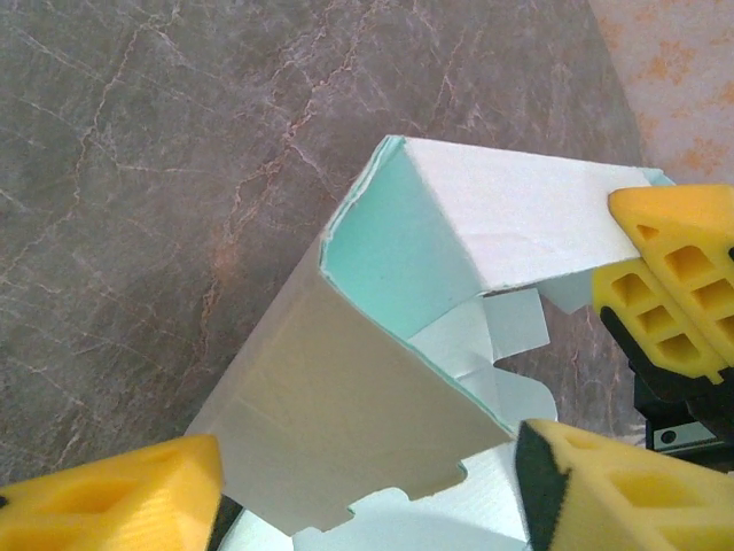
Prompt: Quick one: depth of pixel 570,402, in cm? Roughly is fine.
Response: around 32 centimeters

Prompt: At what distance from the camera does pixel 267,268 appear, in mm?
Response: around 176 millimeters

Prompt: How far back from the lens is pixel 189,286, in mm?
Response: around 154 millimeters

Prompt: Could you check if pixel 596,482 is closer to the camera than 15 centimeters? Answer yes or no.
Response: yes

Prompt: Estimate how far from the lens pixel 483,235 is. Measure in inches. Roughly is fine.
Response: around 4 inches

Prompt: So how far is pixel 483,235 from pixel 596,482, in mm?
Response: around 49 millimeters

